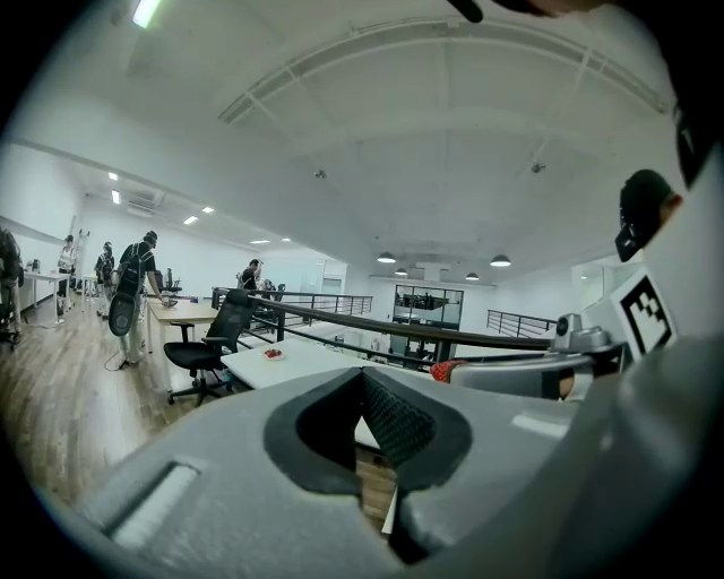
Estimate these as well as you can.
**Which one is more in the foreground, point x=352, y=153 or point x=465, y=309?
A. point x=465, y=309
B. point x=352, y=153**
B.

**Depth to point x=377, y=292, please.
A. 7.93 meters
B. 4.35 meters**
A.

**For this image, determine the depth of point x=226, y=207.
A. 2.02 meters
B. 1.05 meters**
A.

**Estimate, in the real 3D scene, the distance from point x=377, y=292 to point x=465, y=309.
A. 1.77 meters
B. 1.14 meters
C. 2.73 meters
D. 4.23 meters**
D.

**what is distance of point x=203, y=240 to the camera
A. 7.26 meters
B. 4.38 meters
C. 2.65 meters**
B.

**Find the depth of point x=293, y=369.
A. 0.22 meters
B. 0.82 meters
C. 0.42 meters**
B.

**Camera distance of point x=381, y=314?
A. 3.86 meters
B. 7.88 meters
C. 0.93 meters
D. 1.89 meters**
B.

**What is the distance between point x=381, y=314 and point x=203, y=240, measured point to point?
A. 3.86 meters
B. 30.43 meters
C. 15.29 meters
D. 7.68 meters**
D.

